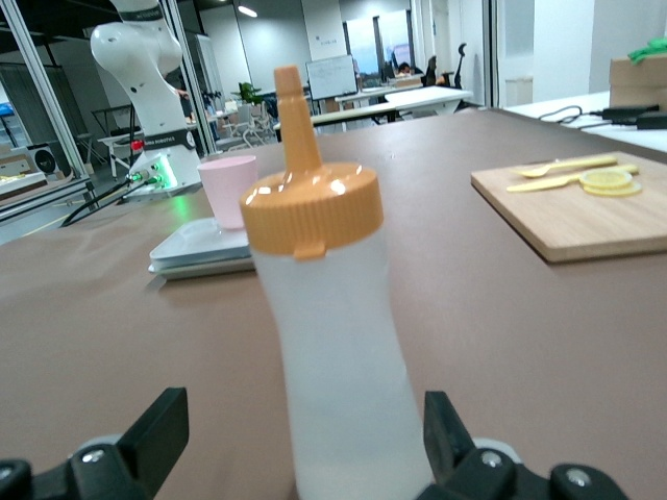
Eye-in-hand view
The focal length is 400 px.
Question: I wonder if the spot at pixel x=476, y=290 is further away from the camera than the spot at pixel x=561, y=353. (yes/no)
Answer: yes

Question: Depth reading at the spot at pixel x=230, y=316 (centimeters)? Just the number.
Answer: 38.7

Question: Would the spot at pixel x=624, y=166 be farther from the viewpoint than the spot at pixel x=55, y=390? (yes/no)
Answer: yes

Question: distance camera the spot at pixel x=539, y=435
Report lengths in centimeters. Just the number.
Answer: 21.0

